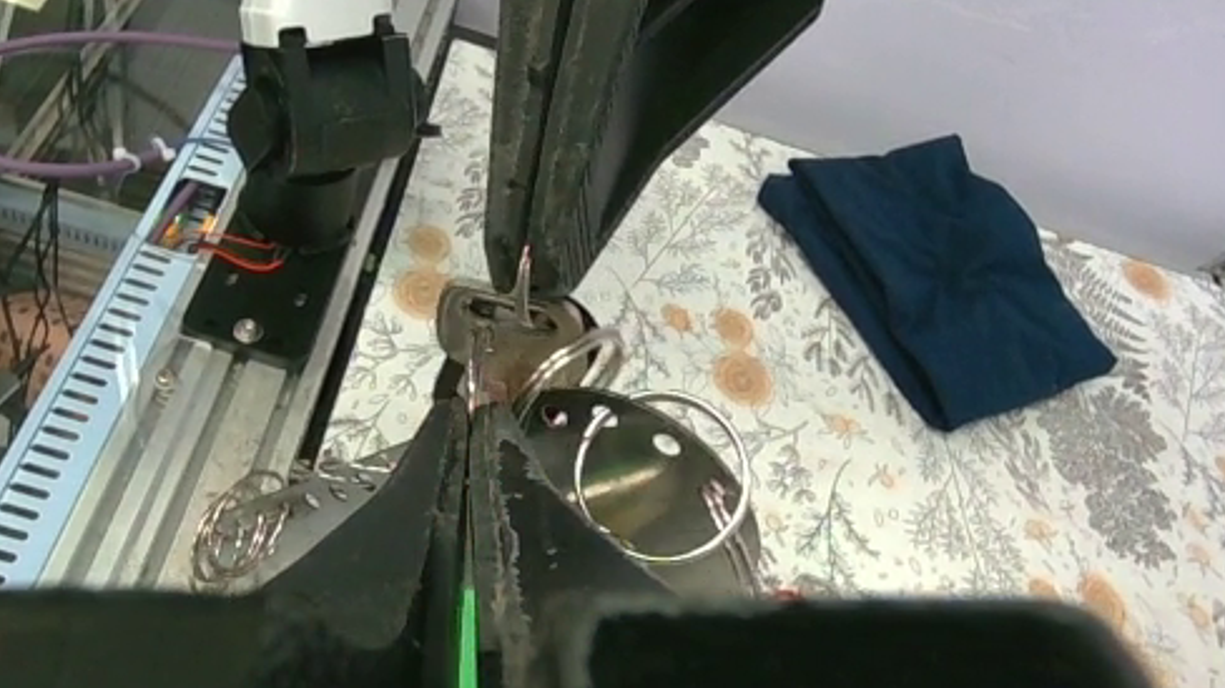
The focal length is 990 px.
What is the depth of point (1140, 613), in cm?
56.8
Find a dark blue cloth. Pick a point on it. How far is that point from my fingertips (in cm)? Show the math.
Where the fingertips would meet: pixel (473, 423), depth ≈ 14.9 cm
Dark blue cloth: pixel (917, 244), depth ≈ 67.5 cm
Ahead = object depth - fingertip depth = 67.5 - 14.9 = 52.6 cm
Right of the fingertips ≈ 30.4 cm
Down from the fingertips ≈ -5.7 cm
Distance = √(ahead² + right² + down²) = √(52.6² + 30.4² + (-5.7)²) = 61.0 cm
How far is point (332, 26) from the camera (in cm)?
46.2
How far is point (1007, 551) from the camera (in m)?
0.573
